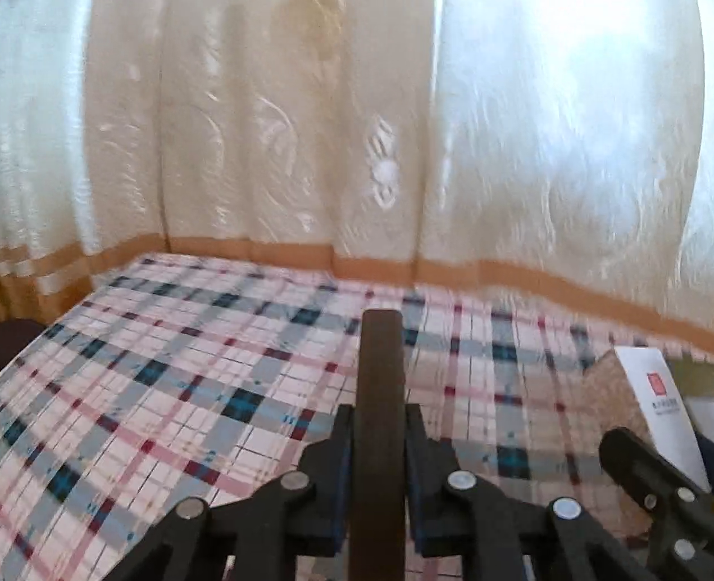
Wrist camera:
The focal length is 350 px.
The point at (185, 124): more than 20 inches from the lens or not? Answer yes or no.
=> No
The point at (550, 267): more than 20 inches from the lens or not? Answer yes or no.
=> No
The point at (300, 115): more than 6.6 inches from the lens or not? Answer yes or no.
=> Yes
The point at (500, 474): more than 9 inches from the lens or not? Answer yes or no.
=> No
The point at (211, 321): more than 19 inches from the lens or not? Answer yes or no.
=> No
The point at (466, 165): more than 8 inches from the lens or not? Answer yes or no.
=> Yes
